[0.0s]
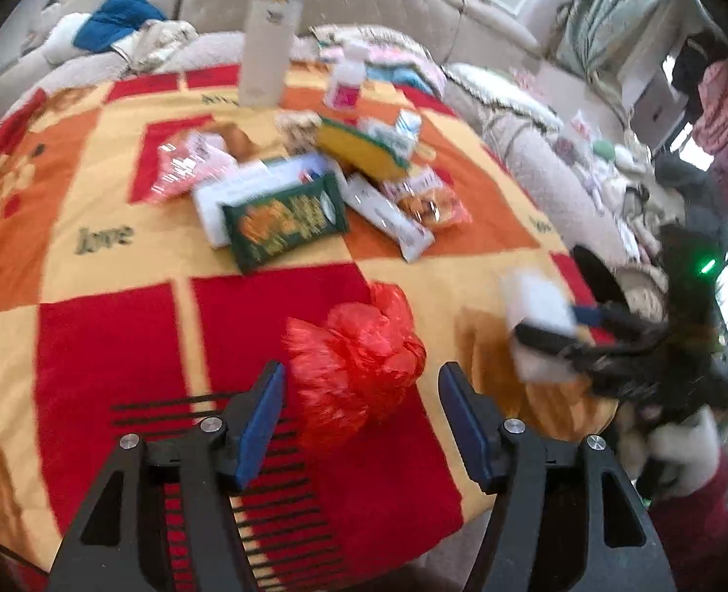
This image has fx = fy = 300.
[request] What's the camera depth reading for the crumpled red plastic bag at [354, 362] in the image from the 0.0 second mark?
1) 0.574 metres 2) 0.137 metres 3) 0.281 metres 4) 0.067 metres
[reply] 2
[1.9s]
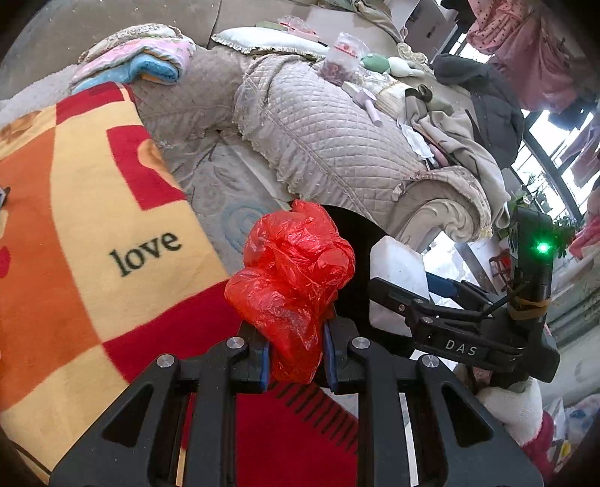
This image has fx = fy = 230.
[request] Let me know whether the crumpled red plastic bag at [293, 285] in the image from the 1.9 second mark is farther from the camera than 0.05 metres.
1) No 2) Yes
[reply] 2
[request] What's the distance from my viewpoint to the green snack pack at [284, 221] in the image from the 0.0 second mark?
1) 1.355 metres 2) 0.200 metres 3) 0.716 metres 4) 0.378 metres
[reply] 2
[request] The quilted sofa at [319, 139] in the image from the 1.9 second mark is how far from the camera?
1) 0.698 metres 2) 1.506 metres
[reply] 1
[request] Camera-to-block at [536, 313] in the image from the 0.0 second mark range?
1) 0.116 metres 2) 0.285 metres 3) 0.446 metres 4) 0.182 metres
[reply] 4
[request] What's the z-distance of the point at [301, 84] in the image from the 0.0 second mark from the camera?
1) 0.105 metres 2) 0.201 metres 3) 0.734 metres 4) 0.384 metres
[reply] 4
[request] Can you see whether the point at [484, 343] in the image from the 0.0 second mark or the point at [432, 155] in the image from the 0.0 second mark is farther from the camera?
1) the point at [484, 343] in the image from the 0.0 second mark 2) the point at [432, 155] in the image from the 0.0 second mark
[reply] 2
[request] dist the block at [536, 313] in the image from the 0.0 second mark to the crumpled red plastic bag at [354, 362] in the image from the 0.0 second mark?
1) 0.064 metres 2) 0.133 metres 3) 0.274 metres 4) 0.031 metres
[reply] 2
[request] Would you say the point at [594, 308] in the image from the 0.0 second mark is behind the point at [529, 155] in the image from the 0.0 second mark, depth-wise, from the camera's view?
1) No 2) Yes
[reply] 1
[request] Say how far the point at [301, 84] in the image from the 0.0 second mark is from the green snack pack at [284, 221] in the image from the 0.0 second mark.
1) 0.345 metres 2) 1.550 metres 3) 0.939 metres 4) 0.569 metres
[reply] 1
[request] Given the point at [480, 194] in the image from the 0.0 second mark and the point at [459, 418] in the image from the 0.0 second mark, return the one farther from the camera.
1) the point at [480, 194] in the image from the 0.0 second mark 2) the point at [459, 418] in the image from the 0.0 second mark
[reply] 1
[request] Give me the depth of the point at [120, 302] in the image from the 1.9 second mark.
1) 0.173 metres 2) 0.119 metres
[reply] 2
